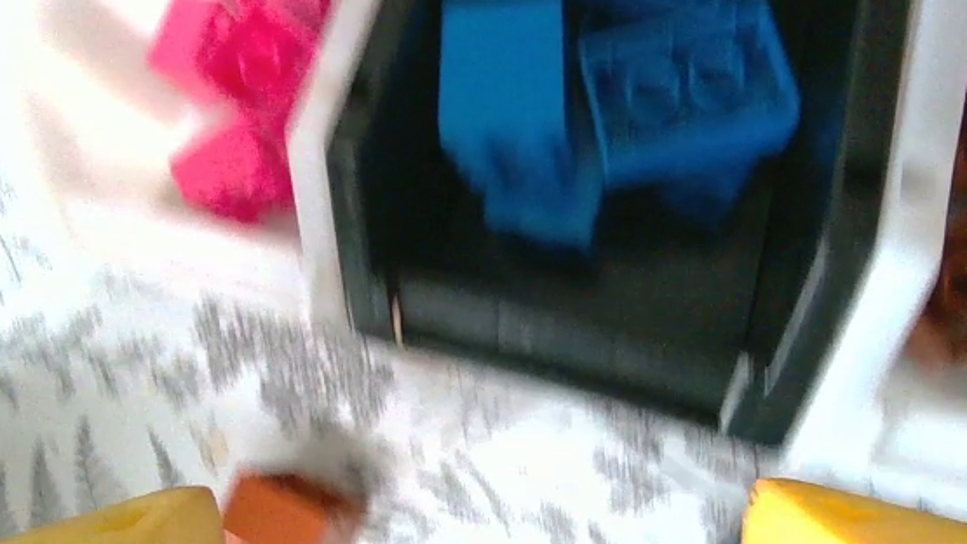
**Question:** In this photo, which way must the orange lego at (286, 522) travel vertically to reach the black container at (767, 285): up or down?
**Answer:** Up

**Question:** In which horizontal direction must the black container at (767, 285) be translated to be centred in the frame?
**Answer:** Left

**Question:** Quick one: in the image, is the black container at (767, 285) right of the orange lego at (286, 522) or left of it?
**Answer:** Right

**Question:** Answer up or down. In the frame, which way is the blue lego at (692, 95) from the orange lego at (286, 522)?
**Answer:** Up

